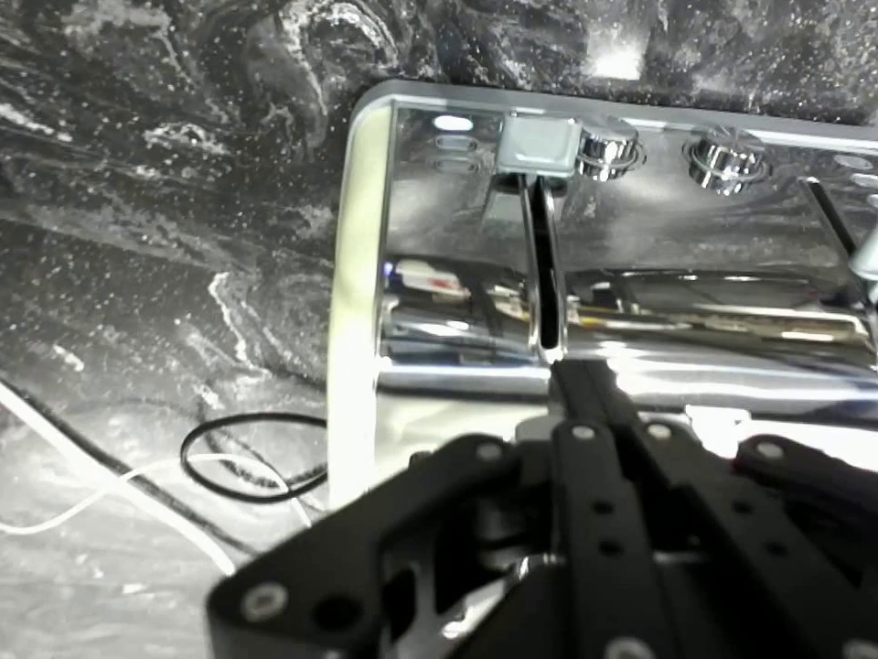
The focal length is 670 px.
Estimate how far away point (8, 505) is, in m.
0.544
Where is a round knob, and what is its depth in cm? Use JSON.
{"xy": [608, 147], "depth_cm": 28.0}
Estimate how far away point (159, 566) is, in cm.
61.5
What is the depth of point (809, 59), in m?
0.322
